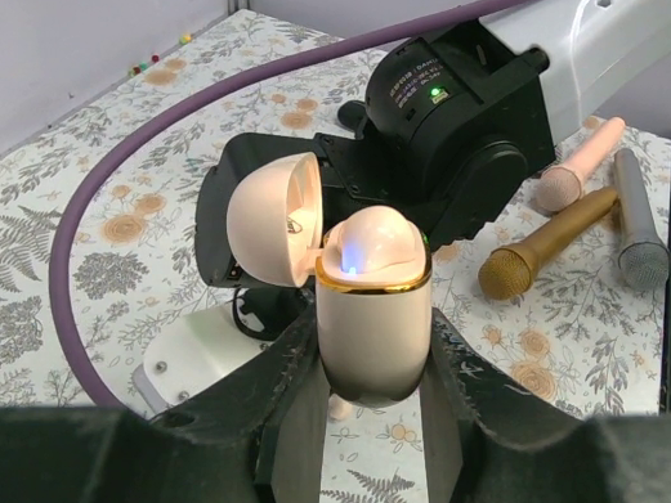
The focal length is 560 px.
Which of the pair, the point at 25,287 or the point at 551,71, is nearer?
the point at 551,71

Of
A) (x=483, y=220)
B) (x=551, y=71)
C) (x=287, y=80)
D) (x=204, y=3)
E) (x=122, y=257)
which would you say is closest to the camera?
(x=551, y=71)

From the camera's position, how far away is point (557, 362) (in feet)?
1.570

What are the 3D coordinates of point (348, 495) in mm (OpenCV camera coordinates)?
(10, 173, 392)

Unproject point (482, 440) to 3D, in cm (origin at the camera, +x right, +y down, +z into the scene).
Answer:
(1.7, 2.1, 6.1)

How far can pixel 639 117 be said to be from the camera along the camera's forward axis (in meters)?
0.790

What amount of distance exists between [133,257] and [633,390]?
47.0 cm

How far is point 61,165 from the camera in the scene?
62.4cm

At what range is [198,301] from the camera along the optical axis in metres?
0.506

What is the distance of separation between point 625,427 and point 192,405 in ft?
0.212

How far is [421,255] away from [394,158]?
16.6cm

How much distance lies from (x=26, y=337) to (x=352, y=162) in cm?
35.2

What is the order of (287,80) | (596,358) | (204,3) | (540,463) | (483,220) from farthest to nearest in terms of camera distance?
1. (204,3)
2. (287,80)
3. (596,358)
4. (483,220)
5. (540,463)

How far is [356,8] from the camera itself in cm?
87.5

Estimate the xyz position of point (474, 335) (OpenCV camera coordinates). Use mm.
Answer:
(127, 76, 495)

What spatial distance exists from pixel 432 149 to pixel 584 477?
0.662 ft

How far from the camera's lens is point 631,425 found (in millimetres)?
32

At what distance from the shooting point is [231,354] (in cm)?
30.5

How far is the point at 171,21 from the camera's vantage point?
32.93 inches

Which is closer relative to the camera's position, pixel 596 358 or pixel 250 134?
pixel 250 134

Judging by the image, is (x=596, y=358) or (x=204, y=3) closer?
(x=596, y=358)

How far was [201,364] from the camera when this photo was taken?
0.292 metres

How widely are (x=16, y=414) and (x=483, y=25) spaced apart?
250 mm
